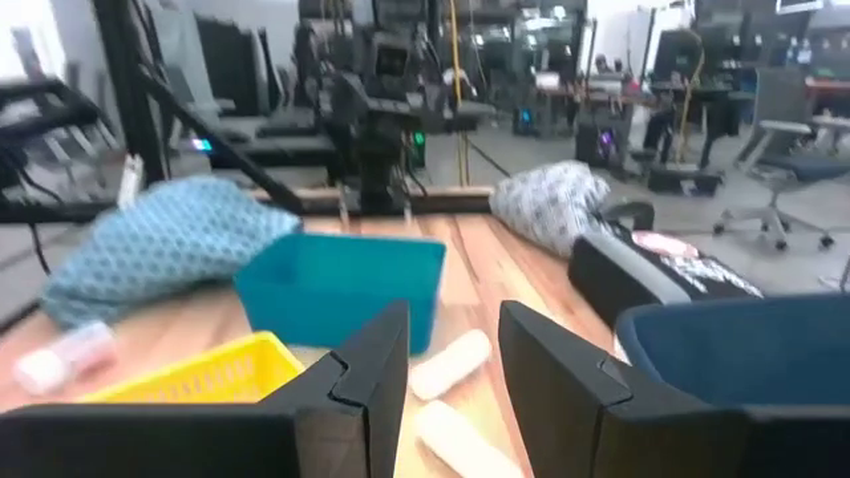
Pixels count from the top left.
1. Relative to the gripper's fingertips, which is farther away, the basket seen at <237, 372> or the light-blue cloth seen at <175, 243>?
the light-blue cloth
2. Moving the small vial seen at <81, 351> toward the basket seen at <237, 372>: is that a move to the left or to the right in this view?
right
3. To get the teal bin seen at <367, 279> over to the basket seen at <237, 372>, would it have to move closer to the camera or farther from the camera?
closer
